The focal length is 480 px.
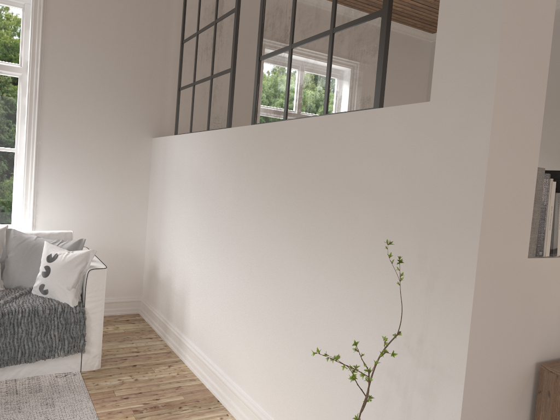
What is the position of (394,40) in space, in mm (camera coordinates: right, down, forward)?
(1277, -1896, 5434)

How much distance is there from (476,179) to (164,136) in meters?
2.96

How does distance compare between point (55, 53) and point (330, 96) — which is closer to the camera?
point (330, 96)

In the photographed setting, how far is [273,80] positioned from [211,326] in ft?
4.85

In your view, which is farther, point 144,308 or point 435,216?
point 144,308

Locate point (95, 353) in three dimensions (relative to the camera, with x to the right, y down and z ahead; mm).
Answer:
(-1135, 879, 2981)

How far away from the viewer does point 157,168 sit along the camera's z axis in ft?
13.2

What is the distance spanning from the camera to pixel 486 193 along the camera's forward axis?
133 cm

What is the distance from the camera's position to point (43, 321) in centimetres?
280

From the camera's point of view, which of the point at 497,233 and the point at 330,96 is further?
the point at 330,96

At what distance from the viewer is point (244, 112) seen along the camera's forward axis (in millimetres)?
4596

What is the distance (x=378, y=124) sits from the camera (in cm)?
170

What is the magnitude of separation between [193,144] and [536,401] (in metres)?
2.48

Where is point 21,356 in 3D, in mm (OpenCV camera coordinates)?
(-1459, 826, 2738)

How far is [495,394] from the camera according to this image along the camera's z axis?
56.3 inches

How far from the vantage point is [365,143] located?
5.78ft

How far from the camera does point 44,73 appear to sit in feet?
12.2

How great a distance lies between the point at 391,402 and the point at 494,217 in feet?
2.28

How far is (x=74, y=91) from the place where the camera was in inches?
151

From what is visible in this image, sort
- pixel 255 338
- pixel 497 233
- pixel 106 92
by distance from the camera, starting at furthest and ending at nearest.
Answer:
pixel 106 92, pixel 255 338, pixel 497 233

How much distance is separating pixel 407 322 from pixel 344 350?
0.35 m

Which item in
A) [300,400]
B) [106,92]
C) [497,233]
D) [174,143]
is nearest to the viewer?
[497,233]

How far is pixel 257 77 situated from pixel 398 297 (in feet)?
5.44
